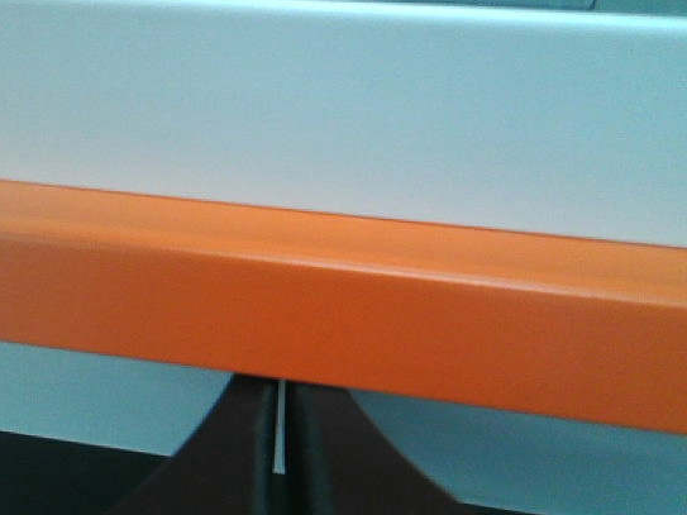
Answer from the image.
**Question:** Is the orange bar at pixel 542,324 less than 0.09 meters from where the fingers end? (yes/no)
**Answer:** yes

